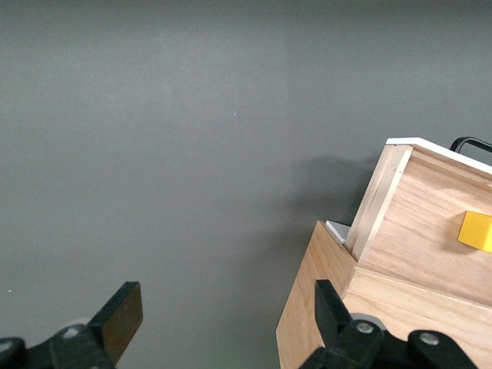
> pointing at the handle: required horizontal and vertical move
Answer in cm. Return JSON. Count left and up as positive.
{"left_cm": -30, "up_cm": 10}
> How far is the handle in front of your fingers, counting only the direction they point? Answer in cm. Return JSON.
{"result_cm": 26}
